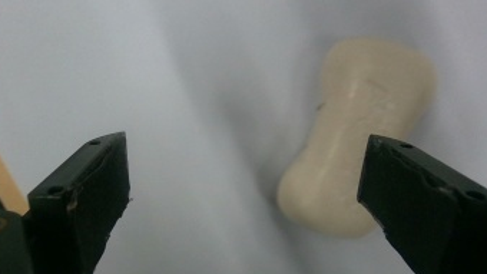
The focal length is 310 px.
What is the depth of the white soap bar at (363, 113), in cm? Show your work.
True size ≈ 8.9 cm
Endpoints: (317, 229), (392, 43)
Apparent size = sqrt((392 - 317)^2 + (229 - 43)^2) = 201 px
Depth = focal length * true size / apparent size = 310 * 8.9 / 201 = 13.7 cm
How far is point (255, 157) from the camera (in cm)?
17.0
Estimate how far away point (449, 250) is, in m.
0.065
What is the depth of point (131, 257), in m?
0.186
